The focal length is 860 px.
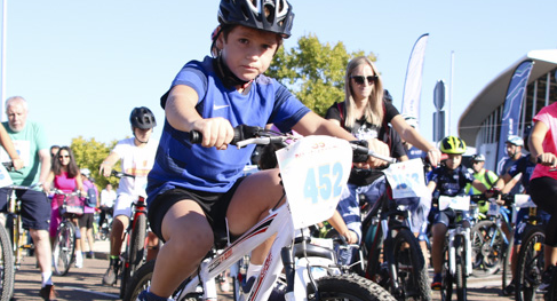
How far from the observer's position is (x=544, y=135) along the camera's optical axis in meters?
7.01

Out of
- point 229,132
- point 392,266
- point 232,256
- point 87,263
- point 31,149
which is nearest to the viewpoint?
point 229,132

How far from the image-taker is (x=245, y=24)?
3.45m

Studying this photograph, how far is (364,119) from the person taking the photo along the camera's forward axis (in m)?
6.98

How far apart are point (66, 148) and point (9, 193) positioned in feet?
22.4

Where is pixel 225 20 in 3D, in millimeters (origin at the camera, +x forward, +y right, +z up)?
(3527, -214, 523)

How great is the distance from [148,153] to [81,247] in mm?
5104

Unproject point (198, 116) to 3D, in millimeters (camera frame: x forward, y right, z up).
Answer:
(3160, -294, 124)

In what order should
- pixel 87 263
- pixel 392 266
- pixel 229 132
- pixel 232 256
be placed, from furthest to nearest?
1. pixel 87 263
2. pixel 392 266
3. pixel 232 256
4. pixel 229 132

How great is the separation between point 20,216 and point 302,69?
31389 millimetres

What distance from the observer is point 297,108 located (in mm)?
3900

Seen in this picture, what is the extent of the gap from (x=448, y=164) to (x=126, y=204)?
3.69 meters

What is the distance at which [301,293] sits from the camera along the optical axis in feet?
9.24

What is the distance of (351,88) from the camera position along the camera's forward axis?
7.04 m

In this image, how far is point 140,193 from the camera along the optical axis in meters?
9.52

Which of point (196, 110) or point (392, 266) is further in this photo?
point (392, 266)

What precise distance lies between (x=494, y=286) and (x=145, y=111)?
5.49 meters

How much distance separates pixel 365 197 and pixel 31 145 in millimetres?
3652

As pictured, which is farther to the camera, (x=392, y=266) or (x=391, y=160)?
(x=392, y=266)

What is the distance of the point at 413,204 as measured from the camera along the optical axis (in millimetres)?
7053

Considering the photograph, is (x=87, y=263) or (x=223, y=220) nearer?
(x=223, y=220)

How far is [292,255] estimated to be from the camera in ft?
9.50

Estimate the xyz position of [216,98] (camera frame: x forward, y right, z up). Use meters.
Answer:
(3.66, -0.26, 0.22)
